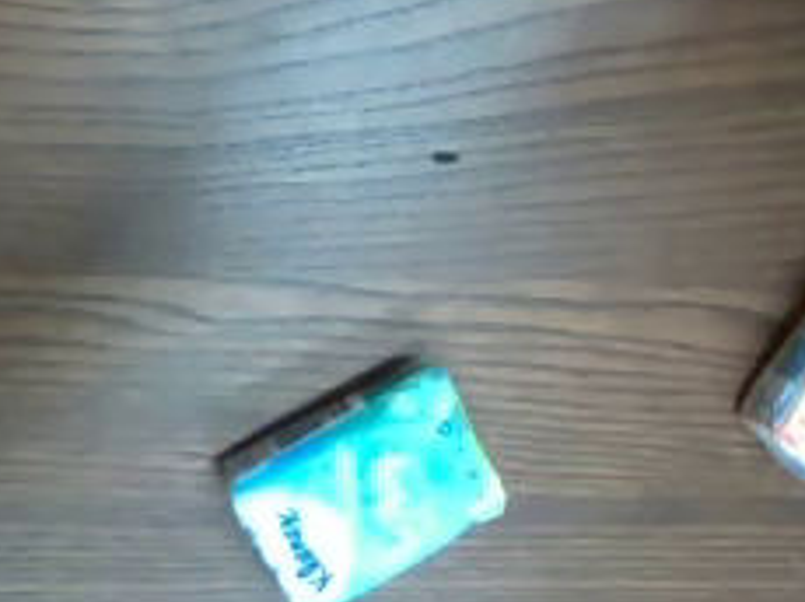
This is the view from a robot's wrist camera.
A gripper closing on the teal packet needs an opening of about 0.07 meters.
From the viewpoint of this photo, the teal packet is 0.34 meters away.
